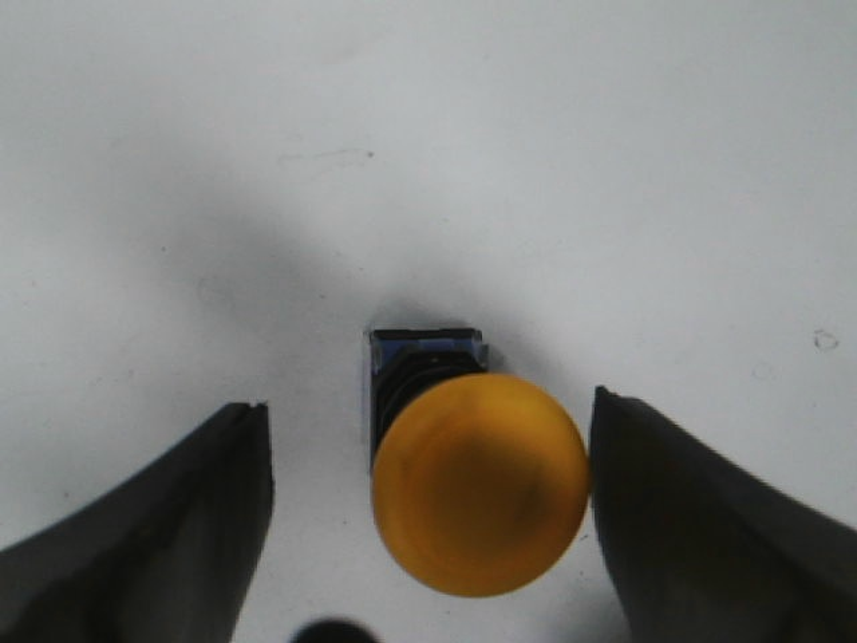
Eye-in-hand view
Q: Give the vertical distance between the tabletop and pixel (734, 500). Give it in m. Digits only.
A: 0.109
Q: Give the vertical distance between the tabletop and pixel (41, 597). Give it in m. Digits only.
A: 0.115
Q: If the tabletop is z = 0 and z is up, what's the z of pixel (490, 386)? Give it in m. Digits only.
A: 0.072
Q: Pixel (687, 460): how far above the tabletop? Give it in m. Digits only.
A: 0.098
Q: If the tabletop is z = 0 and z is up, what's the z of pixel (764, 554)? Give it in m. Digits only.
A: 0.118
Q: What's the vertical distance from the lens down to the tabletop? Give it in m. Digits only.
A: 0.178
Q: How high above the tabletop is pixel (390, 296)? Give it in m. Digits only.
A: 0.000
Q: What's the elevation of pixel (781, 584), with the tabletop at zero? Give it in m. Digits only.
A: 0.122
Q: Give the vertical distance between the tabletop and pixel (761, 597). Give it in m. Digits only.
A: 0.119
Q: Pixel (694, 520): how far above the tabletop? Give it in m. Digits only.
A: 0.104
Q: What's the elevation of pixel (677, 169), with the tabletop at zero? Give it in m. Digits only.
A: 0.000
